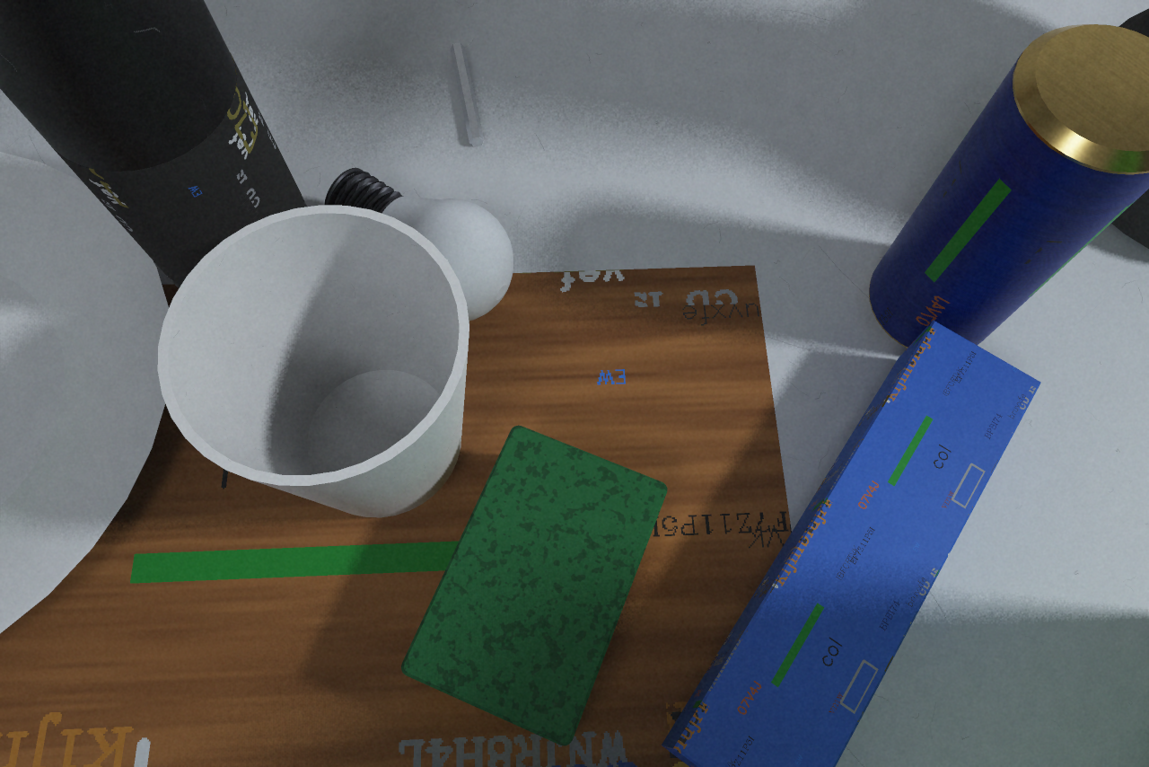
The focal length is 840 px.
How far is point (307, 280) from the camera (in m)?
0.288
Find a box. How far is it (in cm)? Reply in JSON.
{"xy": [857, 563], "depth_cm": 28.3}
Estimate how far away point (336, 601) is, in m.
0.314
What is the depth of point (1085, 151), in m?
0.232
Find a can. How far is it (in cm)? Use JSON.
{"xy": [1023, 186], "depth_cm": 25.1}
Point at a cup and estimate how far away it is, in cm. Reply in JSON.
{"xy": [322, 358], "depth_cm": 32.3}
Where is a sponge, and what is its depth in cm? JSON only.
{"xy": [537, 585], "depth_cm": 27.9}
